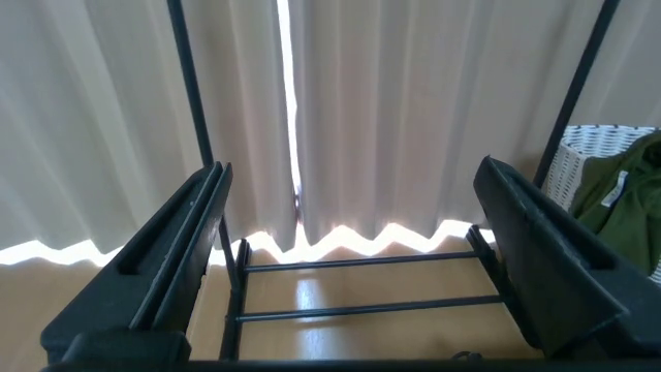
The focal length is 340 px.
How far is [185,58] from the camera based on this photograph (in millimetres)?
566

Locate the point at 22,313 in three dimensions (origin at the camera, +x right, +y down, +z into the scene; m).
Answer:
(-0.827, 0.348, 0.918)

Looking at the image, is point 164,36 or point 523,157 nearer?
point 164,36

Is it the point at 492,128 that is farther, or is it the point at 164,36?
the point at 492,128

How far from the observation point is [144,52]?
732 millimetres

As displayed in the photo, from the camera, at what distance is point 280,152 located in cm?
88.2

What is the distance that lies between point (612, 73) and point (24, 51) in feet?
4.357

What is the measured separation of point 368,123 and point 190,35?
441mm

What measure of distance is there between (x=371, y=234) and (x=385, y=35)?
581mm

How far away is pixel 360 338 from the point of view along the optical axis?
0.839m

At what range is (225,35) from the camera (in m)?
0.747

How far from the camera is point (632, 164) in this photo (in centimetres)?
53.2

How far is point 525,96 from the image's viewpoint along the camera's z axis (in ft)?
2.753

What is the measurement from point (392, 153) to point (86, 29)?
73.7 centimetres

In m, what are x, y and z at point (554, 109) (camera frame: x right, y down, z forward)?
(0.585, -0.198, 0.867)

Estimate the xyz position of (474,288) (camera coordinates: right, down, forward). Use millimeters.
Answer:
(415, 289, 948)

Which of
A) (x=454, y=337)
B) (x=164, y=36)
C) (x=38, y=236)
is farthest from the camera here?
(x=38, y=236)

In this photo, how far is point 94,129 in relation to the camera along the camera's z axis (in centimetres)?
84.6

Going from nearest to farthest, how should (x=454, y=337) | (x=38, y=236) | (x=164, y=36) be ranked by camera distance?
(x=164, y=36) → (x=454, y=337) → (x=38, y=236)

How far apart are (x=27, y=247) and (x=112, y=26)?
806mm

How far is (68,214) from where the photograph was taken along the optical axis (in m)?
0.966

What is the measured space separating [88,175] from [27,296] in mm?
410

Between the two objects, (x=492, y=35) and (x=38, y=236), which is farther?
(x=38, y=236)
